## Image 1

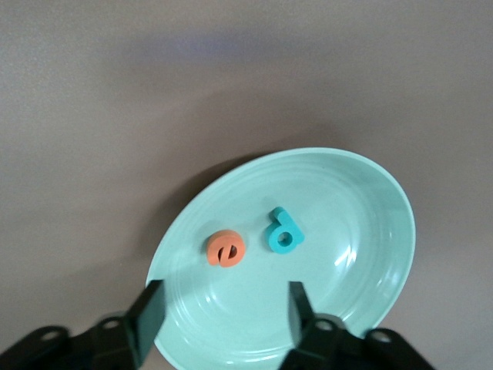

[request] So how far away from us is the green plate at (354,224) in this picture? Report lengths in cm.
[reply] About 22.7 cm.
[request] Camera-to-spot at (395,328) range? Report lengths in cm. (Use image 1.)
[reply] About 30.0 cm.
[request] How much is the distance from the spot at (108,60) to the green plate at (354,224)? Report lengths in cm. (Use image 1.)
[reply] About 19.5 cm.
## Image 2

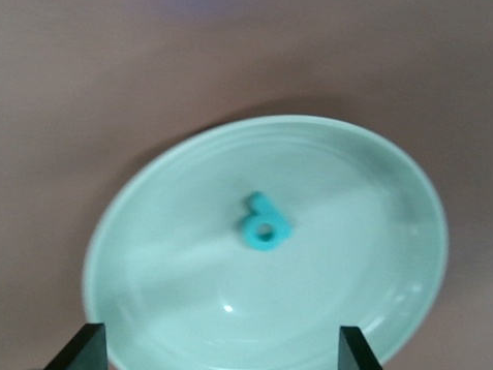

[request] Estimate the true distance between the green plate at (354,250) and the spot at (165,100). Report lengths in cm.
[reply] About 13.9 cm.
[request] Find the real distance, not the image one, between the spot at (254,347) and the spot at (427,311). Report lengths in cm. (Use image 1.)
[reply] About 18.8 cm.
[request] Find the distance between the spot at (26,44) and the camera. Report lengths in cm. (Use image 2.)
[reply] About 17.5 cm.
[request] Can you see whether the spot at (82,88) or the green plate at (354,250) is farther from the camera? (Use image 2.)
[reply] The green plate at (354,250).
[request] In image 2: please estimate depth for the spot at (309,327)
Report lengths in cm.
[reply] About 26.3 cm.
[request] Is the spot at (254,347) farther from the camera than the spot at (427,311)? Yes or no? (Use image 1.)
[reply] No.
